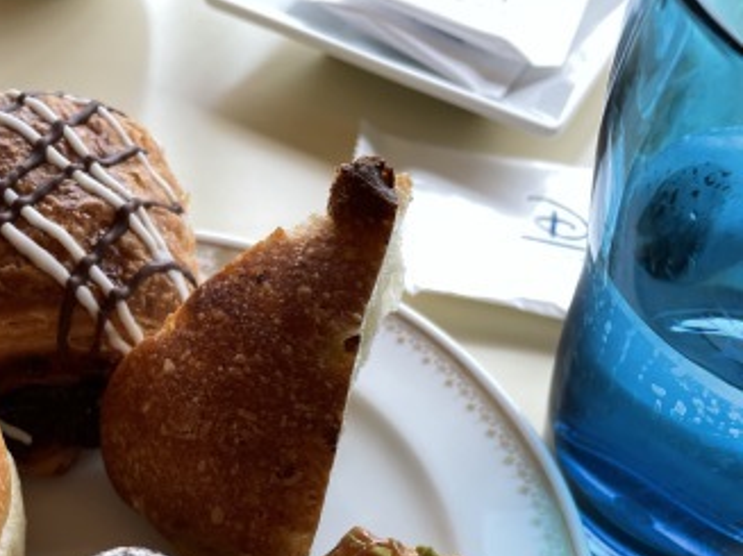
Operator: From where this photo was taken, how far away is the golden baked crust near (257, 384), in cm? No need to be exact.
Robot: I'd estimate 43 centimeters.
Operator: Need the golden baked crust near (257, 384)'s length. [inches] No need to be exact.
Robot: 4 inches or so.
